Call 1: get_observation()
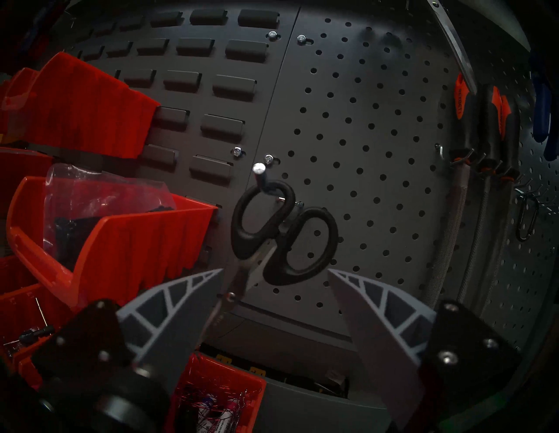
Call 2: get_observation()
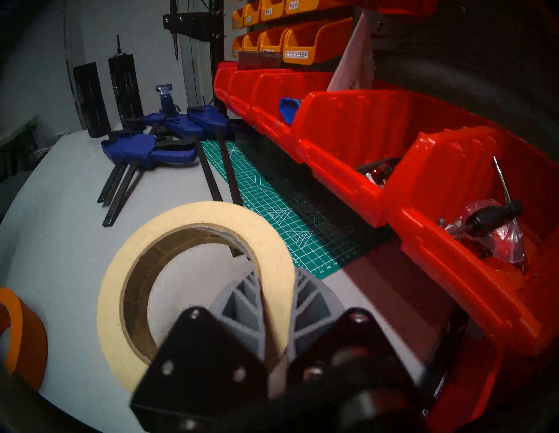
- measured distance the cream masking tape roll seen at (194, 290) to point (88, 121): 59 cm
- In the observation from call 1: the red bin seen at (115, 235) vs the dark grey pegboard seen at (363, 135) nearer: The red bin
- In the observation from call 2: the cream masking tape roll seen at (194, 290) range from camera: 19 cm
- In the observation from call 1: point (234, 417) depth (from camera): 17 cm
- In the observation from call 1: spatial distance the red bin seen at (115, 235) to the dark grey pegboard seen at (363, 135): 23 cm
